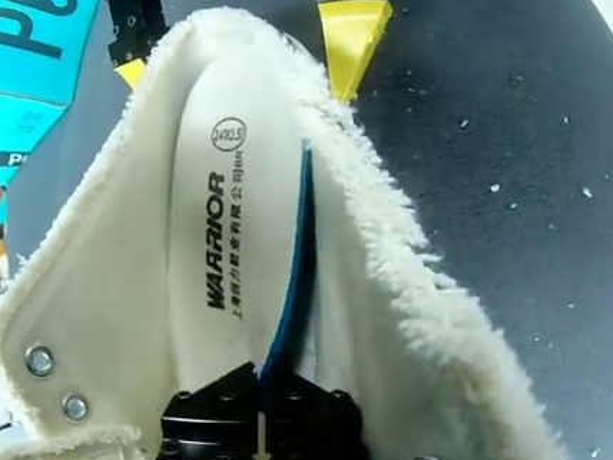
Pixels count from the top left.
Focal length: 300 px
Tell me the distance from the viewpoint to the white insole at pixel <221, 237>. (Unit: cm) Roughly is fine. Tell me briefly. The camera sees the white insole at pixel <221, 237> at a depth of 10 centimetres.
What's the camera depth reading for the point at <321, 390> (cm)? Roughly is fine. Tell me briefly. The depth of the point at <321, 390> is 8 centimetres.
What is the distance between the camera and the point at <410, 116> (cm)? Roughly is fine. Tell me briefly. The estimated depth of the point at <410, 116> from the camera is 10 centimetres.
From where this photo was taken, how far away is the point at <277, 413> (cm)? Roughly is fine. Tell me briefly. The camera sees the point at <277, 413> at a depth of 7 centimetres.
